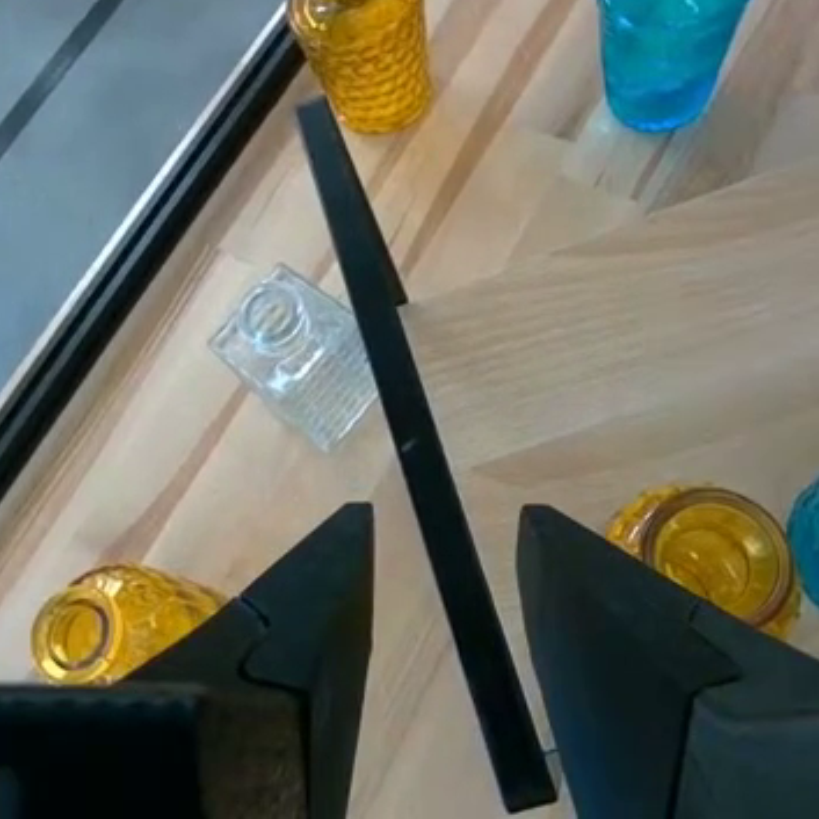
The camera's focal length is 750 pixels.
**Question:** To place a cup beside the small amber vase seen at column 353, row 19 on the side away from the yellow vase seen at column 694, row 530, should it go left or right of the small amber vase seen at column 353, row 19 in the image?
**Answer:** left

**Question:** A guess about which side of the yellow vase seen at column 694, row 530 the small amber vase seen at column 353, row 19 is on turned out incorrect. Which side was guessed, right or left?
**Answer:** right

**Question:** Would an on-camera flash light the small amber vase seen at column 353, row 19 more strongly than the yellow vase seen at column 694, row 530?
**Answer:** no

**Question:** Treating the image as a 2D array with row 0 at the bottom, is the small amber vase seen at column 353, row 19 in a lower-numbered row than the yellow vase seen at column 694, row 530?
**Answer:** no

